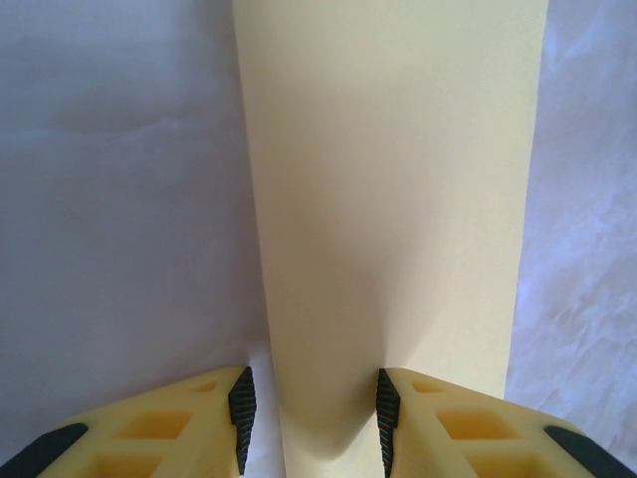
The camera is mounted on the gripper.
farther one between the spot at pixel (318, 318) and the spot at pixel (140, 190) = spot at pixel (318, 318)
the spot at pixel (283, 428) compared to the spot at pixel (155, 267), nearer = spot at pixel (155, 267)
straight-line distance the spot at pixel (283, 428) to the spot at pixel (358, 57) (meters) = 0.092
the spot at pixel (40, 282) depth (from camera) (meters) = 0.068
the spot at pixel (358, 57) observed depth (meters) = 0.084
